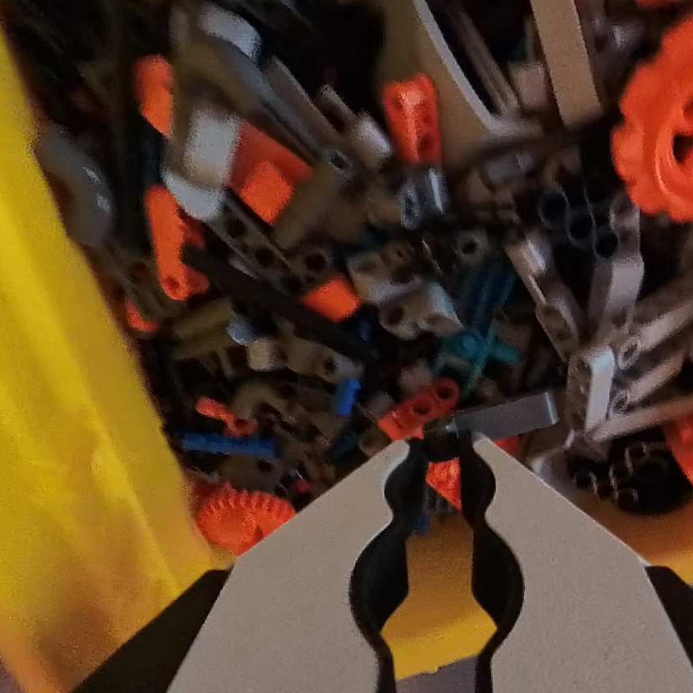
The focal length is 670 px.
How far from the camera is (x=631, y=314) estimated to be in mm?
154

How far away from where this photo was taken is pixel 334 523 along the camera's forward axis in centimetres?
10.3

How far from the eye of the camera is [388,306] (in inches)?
6.37

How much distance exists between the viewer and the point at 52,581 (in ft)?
0.366

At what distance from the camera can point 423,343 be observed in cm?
16.6

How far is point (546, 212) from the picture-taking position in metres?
0.146

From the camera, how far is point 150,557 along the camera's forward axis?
15.2 centimetres

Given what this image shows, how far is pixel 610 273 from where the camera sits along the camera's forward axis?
0.150 metres

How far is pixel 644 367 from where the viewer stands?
0.535 ft
